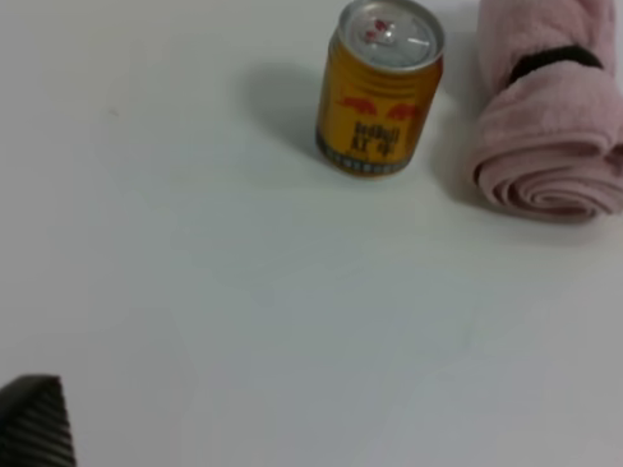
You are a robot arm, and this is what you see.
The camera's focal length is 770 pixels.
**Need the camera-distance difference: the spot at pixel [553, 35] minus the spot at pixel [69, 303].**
~6.7 cm

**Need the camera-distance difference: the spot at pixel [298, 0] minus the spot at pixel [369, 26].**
~15.5 cm

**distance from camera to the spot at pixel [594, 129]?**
~40.9 cm

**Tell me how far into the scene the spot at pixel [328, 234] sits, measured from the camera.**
~43.6 cm

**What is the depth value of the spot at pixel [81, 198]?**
~42.7 cm

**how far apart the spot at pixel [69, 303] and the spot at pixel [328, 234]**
~14.1 cm

